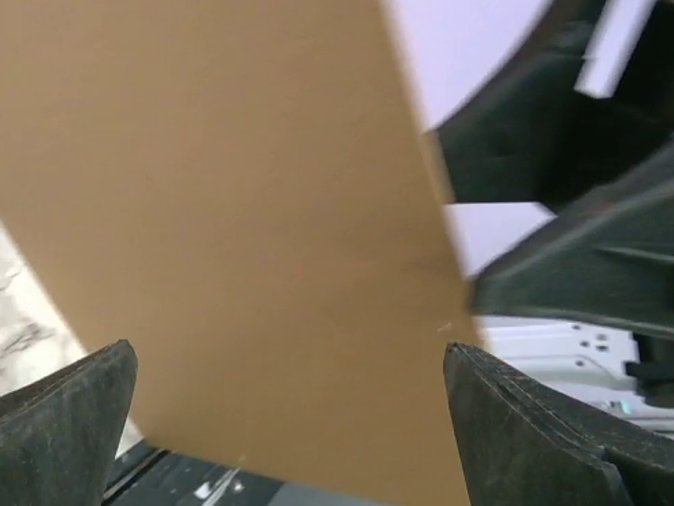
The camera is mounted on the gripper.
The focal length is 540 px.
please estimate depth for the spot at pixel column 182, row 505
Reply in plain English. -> The distance between the lens and the spot at pixel column 182, row 505 is 0.434 m.
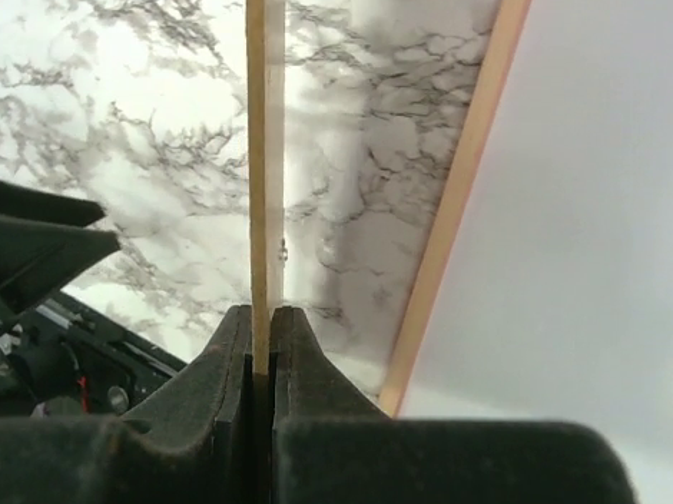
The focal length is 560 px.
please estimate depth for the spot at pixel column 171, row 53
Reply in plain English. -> The distance between the lens and the spot at pixel column 171, row 53 is 0.493 m.
